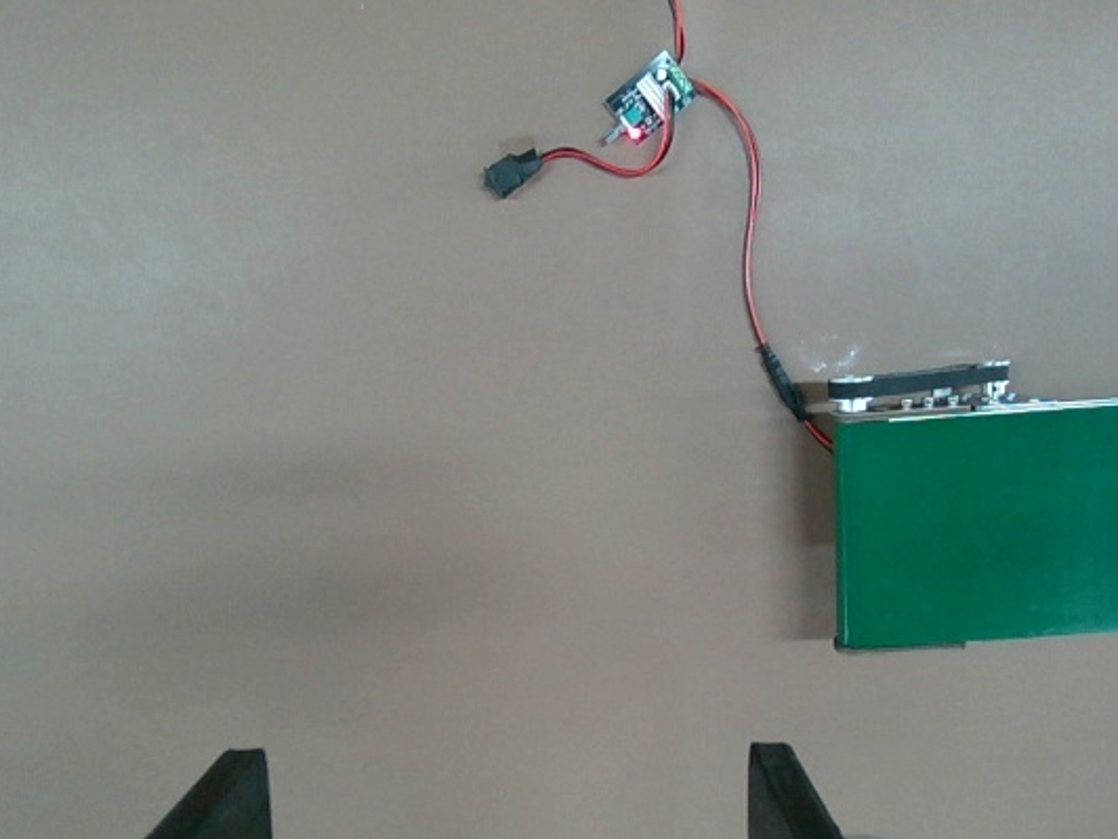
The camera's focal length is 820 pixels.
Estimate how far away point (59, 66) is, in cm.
53.8
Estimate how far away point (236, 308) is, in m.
0.565
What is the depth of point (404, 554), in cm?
59.6
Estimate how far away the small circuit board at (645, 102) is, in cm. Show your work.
Actual span ≈ 6.0 cm
Edges: (608, 134), (682, 72)
Span in pixels = sqrt((682 - 608)^2 + (134 - 72)^2) = 97 px
Distance from the camera = focal length * actual span / span in pixels = 820 * 6.0 / 97 = 50.7 cm
